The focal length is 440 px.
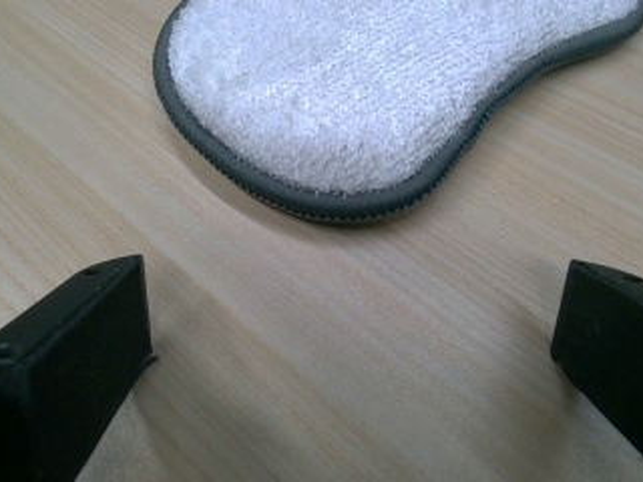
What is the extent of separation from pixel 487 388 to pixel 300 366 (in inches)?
1.60

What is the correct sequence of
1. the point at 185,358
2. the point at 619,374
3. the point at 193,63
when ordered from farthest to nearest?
the point at 193,63 → the point at 185,358 → the point at 619,374

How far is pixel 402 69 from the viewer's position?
0.12 m

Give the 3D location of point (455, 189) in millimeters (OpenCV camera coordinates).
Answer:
(36, -14, 119)

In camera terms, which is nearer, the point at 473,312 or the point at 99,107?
the point at 473,312

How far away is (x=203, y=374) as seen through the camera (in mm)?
95

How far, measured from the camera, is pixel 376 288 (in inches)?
4.15

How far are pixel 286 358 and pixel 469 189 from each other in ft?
0.22

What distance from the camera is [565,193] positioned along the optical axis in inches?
4.71

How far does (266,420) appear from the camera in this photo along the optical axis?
0.09 meters

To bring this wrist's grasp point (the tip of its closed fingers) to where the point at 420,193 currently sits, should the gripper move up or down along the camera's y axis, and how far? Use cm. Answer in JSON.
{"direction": "up", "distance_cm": 1.8}

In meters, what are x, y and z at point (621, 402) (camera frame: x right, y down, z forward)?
(0.048, 0.026, 0.071)

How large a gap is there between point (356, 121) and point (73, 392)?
83 mm

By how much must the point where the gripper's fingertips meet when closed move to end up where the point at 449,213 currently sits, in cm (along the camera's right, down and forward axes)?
(2.8, -1.4, 0.3)

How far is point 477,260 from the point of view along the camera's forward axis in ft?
0.36

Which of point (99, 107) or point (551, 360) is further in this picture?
point (99, 107)

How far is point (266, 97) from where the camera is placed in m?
0.11

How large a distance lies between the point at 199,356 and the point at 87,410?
0.03 m

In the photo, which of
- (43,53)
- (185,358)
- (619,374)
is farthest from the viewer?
(43,53)

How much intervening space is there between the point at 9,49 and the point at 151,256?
0.10 m

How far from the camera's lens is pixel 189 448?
0.09m

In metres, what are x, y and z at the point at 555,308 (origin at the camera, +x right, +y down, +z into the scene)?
(0.055, 0.016, 0.105)

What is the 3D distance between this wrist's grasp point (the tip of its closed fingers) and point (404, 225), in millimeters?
19

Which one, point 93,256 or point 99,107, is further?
point 99,107

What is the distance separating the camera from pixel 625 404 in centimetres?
7.0

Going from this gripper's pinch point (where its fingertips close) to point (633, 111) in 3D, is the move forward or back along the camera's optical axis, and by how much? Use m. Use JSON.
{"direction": "forward", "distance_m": 0.022}

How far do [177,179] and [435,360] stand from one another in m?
0.08
